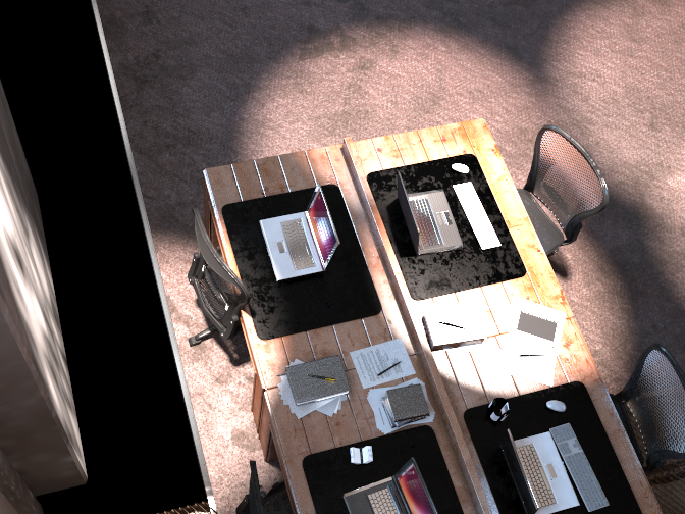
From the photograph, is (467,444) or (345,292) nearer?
(467,444)

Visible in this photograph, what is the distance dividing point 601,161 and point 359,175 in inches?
85.4

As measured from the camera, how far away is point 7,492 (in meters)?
4.10

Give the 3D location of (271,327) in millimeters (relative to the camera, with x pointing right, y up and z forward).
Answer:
(-369, -369, 4678)

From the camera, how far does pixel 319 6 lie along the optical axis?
6.82 meters

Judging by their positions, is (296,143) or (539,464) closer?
(539,464)

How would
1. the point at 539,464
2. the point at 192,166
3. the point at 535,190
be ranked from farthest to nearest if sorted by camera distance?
the point at 192,166 → the point at 535,190 → the point at 539,464

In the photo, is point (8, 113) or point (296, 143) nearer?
point (8, 113)

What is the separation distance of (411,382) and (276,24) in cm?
323

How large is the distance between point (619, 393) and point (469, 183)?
4.75 feet

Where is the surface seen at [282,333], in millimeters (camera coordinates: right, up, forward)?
(-310, -399, 4668)

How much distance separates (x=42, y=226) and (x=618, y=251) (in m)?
3.71

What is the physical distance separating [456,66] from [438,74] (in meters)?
0.16

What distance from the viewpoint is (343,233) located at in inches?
197

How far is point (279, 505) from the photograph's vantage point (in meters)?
4.51

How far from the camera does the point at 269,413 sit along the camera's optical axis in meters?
4.47

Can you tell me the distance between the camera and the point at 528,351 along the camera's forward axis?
4.79 m

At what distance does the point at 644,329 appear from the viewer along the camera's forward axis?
228 inches

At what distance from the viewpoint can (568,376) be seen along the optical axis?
4757 millimetres

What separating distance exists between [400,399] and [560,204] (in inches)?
67.8

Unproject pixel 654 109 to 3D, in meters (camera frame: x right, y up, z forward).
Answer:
(2.28, 1.07, 6.72)

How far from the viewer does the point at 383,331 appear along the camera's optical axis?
475 centimetres

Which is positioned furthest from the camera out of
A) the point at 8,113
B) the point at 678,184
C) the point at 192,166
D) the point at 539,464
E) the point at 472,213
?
the point at 678,184
